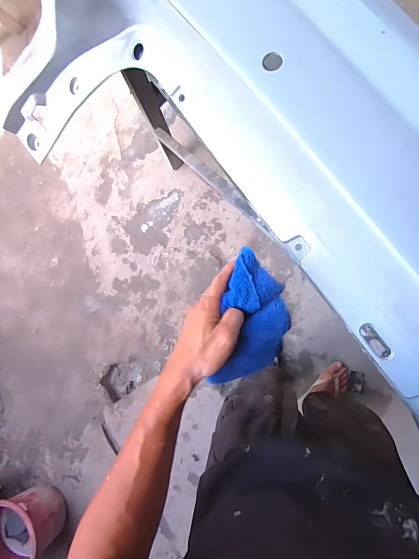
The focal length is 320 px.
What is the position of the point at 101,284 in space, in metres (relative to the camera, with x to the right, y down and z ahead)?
(-0.482, 0.021, 1.409)

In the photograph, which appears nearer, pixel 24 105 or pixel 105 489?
pixel 105 489

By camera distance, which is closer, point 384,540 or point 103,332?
point 384,540

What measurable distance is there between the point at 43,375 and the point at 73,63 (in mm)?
1327

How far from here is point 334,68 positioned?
29.9 cm

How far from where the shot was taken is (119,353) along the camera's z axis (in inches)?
55.26

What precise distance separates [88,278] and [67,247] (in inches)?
6.98

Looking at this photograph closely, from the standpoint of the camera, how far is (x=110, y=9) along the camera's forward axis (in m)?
0.506

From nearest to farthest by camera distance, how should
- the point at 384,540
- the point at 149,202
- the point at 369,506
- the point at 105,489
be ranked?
the point at 384,540 → the point at 369,506 → the point at 105,489 → the point at 149,202

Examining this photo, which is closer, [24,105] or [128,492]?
[128,492]

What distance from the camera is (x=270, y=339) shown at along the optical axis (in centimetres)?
39.0

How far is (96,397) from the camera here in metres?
1.409

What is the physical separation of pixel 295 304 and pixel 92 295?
0.882 metres

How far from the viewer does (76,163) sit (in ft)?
4.661

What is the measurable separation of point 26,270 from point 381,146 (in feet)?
5.075

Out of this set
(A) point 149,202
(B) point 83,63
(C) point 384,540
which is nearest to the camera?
(C) point 384,540

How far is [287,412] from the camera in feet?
1.632

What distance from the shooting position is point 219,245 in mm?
1323

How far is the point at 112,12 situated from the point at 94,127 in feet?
3.325

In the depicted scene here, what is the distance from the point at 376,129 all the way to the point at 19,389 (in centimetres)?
173.2

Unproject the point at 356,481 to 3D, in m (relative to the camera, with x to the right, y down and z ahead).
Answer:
(0.151, 0.207, 0.325)

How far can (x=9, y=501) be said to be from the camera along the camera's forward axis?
122.8cm

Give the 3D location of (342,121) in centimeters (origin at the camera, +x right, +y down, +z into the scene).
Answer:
(13.0, -15.5, 31.0)
